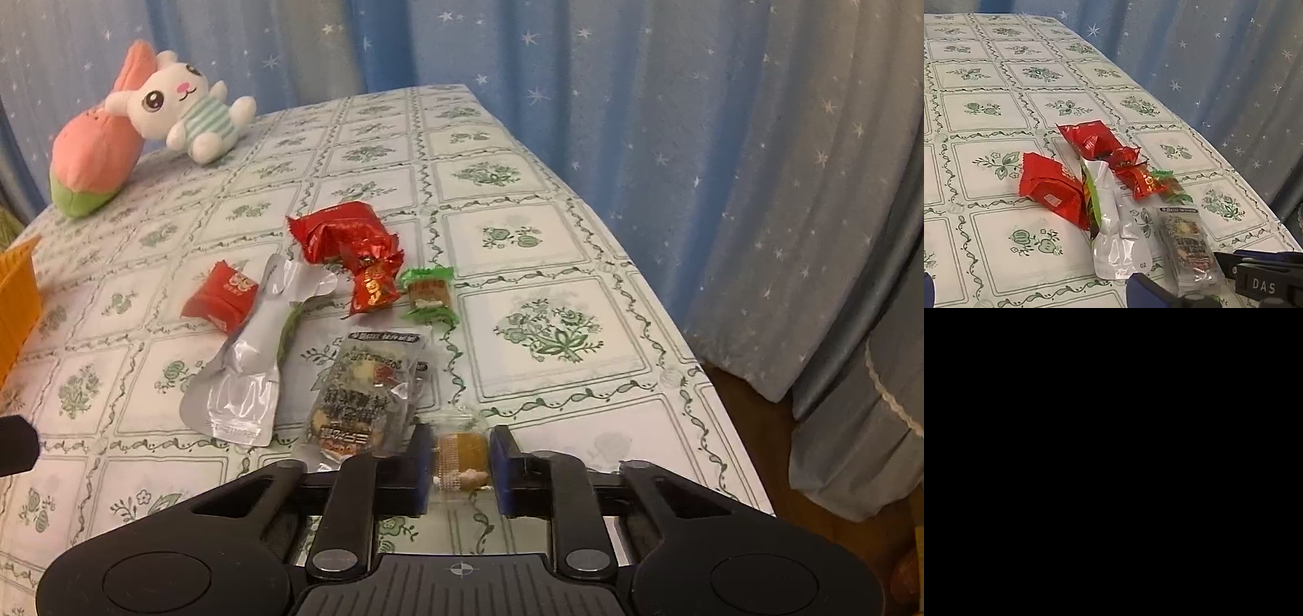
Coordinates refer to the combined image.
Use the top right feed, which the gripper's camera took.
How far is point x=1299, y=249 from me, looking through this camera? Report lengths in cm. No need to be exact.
It's 35 centimetres away.
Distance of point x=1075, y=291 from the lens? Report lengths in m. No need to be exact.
It's about 0.23 metres away.
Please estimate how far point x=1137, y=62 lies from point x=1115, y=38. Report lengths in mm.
Straight line: 84 millimetres.
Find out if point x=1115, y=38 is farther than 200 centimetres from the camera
No.
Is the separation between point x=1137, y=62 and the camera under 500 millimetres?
No.
